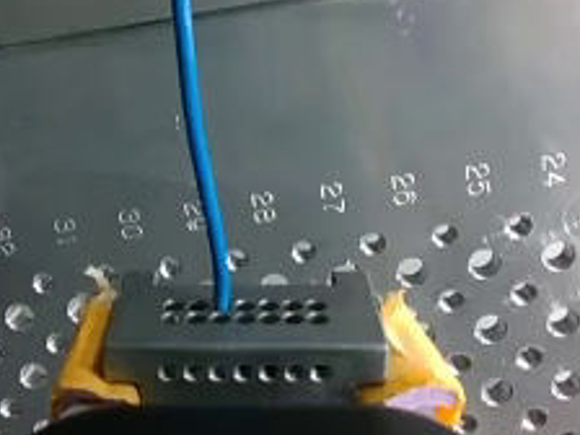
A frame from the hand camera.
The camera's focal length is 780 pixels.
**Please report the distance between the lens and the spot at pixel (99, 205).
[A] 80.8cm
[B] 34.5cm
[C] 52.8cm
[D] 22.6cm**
D

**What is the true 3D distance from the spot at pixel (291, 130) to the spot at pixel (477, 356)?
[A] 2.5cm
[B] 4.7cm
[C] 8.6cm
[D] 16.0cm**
C

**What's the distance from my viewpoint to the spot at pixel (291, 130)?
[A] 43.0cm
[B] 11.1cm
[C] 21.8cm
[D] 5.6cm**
C

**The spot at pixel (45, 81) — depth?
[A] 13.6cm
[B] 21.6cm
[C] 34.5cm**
B

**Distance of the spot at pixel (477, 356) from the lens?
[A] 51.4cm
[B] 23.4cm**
B

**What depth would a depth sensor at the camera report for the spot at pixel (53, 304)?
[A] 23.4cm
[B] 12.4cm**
A

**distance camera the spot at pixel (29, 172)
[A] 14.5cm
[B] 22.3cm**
B

